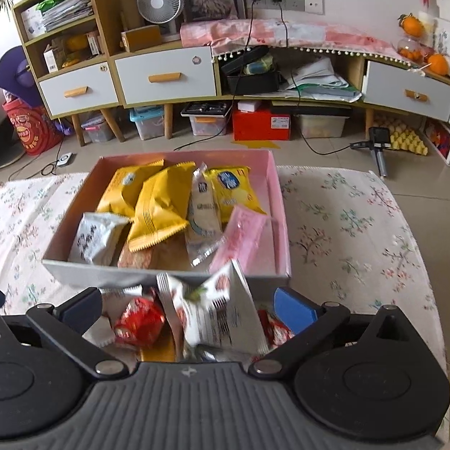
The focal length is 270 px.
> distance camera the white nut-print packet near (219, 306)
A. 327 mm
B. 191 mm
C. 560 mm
B
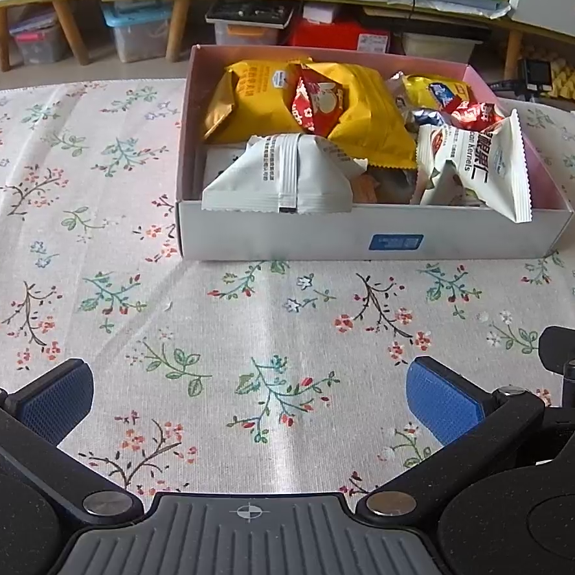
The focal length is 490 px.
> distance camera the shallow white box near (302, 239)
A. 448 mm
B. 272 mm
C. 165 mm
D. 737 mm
B
